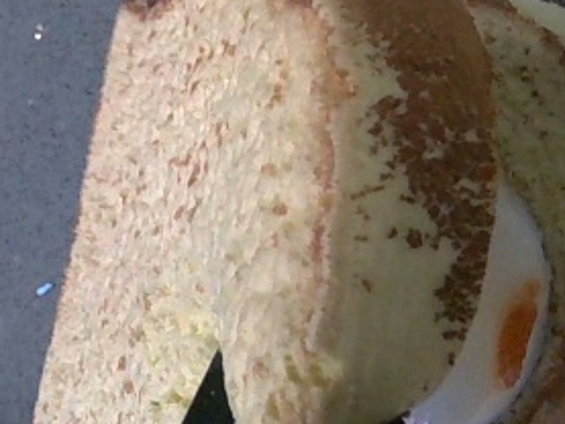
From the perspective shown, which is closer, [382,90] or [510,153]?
[382,90]

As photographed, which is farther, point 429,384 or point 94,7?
point 94,7

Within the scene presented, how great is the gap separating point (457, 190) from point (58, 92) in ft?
1.27

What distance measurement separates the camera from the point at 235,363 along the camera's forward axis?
79 mm

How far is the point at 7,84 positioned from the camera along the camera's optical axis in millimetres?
496

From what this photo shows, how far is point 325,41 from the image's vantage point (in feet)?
0.26

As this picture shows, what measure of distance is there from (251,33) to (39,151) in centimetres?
37.3

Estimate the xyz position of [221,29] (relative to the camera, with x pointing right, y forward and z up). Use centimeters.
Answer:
(-0.8, 10.9, 2.5)

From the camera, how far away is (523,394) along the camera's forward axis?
0.472 ft

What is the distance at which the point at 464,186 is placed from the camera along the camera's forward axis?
0.08 m

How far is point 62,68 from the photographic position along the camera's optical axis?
429mm

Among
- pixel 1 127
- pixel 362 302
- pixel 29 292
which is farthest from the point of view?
pixel 1 127

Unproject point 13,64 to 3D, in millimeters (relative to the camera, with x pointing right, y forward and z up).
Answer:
(-168, 489, 92)

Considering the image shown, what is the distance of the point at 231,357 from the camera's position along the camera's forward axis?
0.260 ft

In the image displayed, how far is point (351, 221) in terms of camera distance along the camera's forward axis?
0.07m

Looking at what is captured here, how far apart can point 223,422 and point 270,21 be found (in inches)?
1.68

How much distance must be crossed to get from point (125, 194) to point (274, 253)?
79 mm

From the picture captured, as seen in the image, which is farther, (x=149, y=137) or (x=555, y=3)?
(x=555, y=3)

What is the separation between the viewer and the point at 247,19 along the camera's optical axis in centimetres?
9.7

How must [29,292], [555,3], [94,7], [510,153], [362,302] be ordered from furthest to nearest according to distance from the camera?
[29,292] → [94,7] → [555,3] → [510,153] → [362,302]

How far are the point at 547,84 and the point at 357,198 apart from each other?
0.277 feet

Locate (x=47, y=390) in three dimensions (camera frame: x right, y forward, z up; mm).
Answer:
(-49, 167, -37)

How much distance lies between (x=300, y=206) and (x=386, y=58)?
1.6 cm
